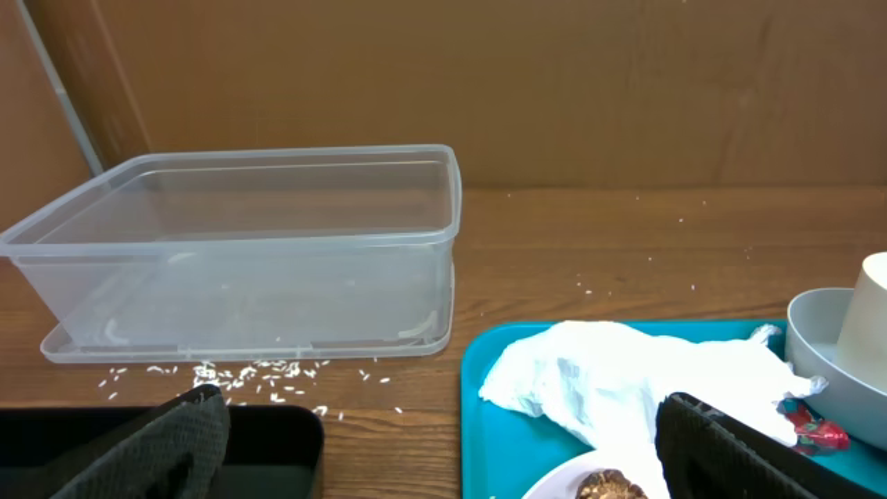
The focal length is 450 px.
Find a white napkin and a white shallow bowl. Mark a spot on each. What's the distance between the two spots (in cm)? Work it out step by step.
White napkin: pixel (589, 374), depth ≈ 26.4 cm
White shallow bowl: pixel (851, 402), depth ≈ 25.1 cm
Offset across the image ≈ 14.5 cm
Depth offset = 26.4 - 25.1 = 1.3 cm
Distance = sqrt(offset across the image^2 + depth offset^2) = sqrt(14.5^2 + 1.3^2) = 14.6 cm
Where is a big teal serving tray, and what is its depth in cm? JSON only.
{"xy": [516, 444], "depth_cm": 26.9}
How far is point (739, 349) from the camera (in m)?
0.279
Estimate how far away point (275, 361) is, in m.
0.336
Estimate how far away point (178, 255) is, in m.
0.295
